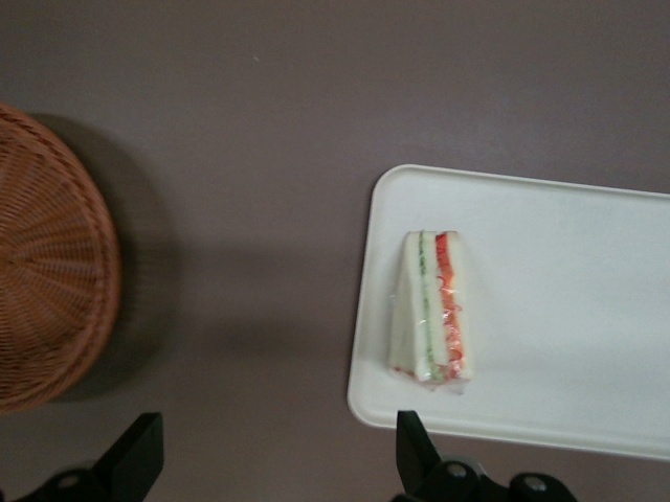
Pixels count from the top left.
Question: Find the distance between the surface at (133, 268) and the camera. Report lengths in centimeters. Return JSON.
Answer: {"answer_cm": 41.4}

Question: Tell me the distance from the viewpoint to the surface at (44, 161). Report lengths in centimeters. Return JSON.
Answer: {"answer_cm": 38.2}

Question: i need the depth for the surface at (18, 221)
Report lengths in centimeters. Return JSON.
Answer: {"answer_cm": 39.5}

Question: Report the depth value at the surface at (449, 103). Report lengths in centimeters. Return JSON.
Answer: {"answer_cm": 38.5}

Question: What's the camera's distance to the surface at (328, 54), in centimeters? Return JSON.
Answer: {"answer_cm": 38.3}

